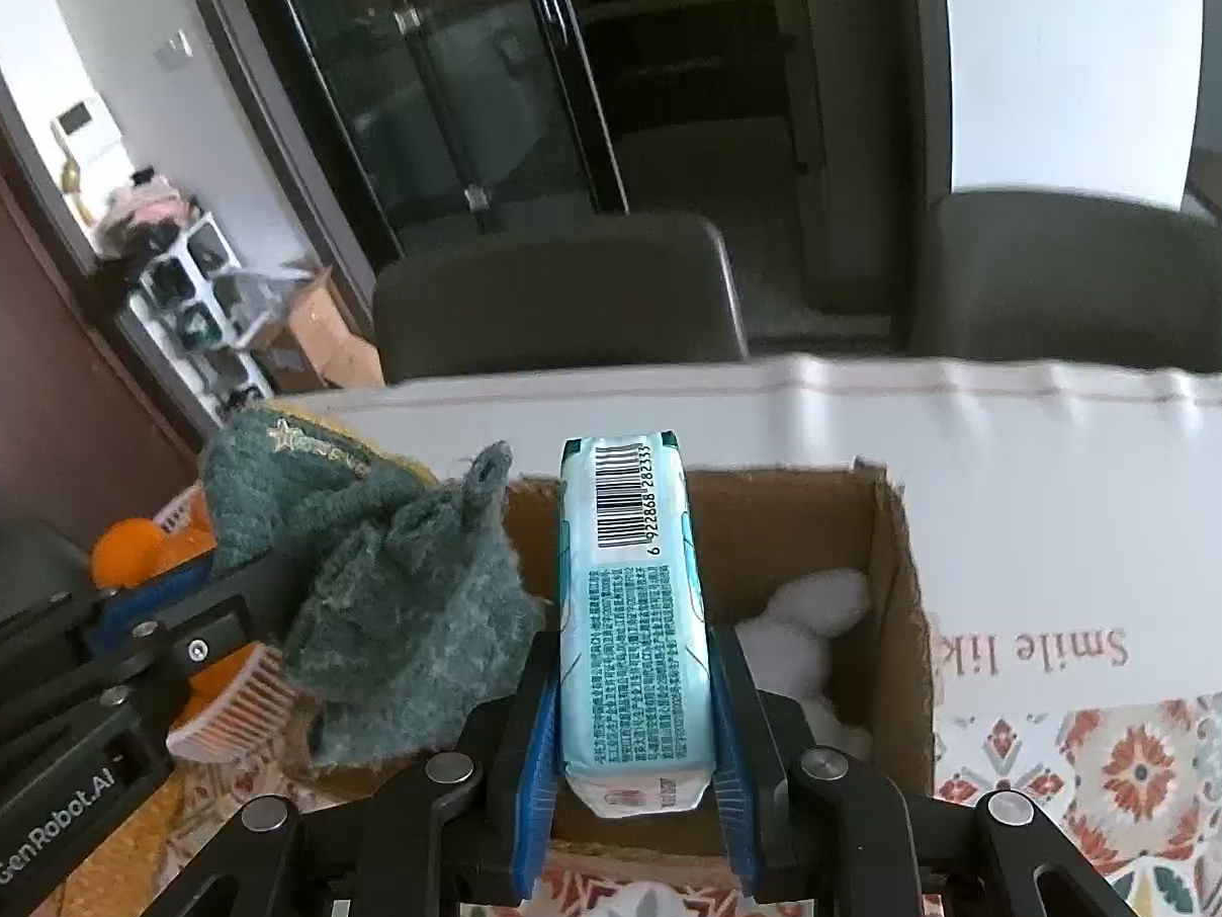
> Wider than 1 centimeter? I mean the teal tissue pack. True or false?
True.
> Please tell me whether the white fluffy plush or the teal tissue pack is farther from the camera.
The white fluffy plush.
